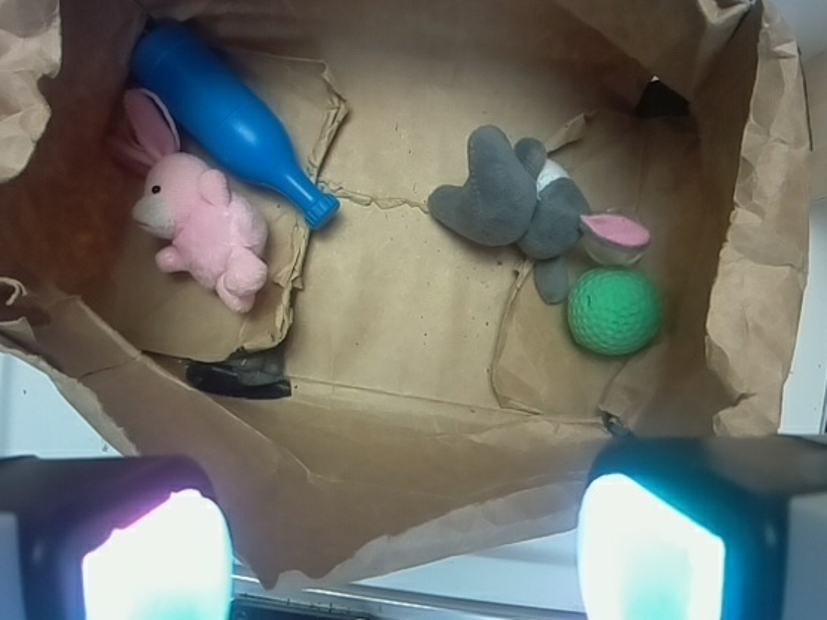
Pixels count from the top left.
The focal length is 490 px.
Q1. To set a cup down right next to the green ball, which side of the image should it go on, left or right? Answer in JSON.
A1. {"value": "right"}

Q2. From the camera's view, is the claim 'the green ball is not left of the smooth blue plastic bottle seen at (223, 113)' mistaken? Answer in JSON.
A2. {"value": "no"}

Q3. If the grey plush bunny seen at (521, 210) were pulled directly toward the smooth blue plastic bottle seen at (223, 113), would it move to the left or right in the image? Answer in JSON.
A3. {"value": "left"}

